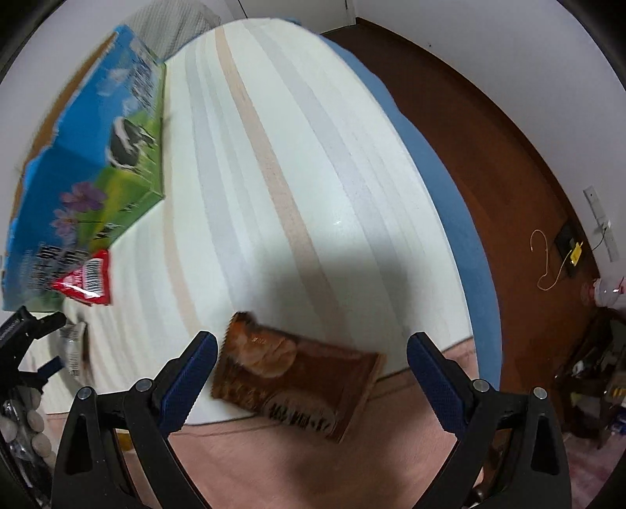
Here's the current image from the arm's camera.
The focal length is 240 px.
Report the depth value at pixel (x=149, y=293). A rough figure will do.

147 mm or so.

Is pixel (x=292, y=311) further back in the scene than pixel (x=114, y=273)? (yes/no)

No.

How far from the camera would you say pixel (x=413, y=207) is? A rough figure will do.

Maybe 132 mm.

